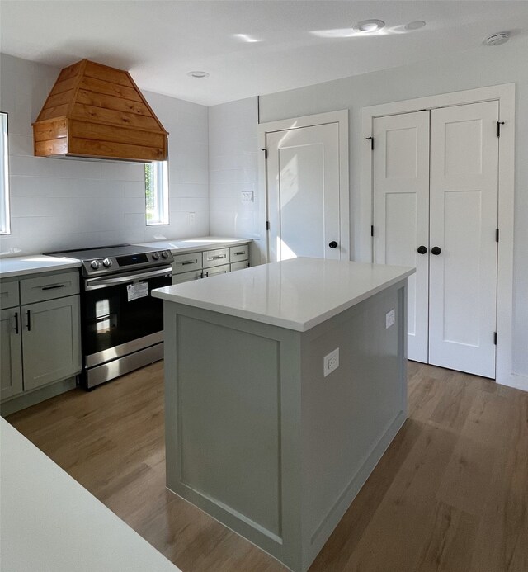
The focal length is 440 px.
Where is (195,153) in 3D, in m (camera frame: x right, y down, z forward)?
(-0.74, -1.43, 4.70)

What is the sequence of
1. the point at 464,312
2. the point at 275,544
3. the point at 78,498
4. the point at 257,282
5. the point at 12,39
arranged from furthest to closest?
the point at 464,312 > the point at 12,39 > the point at 257,282 > the point at 275,544 > the point at 78,498

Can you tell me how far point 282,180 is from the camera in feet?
14.0

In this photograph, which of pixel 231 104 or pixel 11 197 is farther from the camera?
pixel 231 104

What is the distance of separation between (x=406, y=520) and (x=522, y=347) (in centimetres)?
185

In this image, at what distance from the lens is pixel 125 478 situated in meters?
2.14

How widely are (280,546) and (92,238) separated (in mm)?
2977

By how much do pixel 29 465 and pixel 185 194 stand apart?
4184 mm

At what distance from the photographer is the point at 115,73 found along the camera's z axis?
132 inches

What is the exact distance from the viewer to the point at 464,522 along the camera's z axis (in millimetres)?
1839

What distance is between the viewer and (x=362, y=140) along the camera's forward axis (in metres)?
3.68

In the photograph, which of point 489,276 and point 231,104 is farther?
point 231,104

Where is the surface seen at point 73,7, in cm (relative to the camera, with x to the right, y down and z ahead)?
(-104, -152, 238)

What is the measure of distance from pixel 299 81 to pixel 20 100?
223 centimetres

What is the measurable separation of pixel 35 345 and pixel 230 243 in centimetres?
205

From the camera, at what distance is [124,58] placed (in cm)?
316

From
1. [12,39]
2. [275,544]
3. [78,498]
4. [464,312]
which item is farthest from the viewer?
[464,312]

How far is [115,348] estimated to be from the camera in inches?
131

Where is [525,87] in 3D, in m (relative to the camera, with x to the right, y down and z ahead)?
(1.75, -1.33, 2.92)

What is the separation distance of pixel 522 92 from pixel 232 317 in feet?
8.69

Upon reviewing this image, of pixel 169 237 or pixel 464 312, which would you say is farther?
pixel 169 237

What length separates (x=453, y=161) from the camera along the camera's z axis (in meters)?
3.26

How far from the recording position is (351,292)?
72.9 inches
